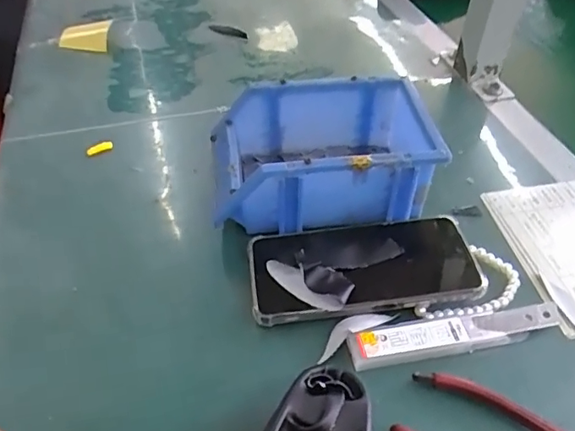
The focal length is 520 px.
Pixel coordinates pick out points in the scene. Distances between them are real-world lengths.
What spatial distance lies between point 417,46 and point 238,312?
0.467 metres

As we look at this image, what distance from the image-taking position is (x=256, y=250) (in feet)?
1.315

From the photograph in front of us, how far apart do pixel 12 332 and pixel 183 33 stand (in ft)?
1.570

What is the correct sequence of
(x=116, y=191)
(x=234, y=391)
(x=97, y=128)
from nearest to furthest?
(x=234, y=391) < (x=116, y=191) < (x=97, y=128)

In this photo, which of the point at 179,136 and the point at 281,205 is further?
the point at 179,136

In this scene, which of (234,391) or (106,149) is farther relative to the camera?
(106,149)

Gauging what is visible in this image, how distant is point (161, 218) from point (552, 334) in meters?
0.317

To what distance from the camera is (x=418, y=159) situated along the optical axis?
0.382 meters

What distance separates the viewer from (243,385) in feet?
1.109

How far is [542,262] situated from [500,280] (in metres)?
0.047

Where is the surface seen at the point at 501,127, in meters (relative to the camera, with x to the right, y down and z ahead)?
(0.240, -0.099, 0.579)

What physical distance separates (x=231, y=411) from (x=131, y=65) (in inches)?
18.38

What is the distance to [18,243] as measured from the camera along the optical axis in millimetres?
443

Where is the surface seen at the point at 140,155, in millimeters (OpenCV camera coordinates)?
(-143, -59, 505)

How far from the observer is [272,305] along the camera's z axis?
36.4 cm

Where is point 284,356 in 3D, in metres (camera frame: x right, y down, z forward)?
(-0.002, 0.095, 0.351)

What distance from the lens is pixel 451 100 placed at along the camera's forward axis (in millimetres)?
621

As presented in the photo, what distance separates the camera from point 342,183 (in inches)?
15.45

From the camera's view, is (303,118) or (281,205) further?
(303,118)

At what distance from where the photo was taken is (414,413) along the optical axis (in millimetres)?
325

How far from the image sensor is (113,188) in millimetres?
476

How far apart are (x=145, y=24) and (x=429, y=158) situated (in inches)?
21.27

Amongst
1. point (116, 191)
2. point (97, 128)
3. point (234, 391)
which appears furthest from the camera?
point (97, 128)
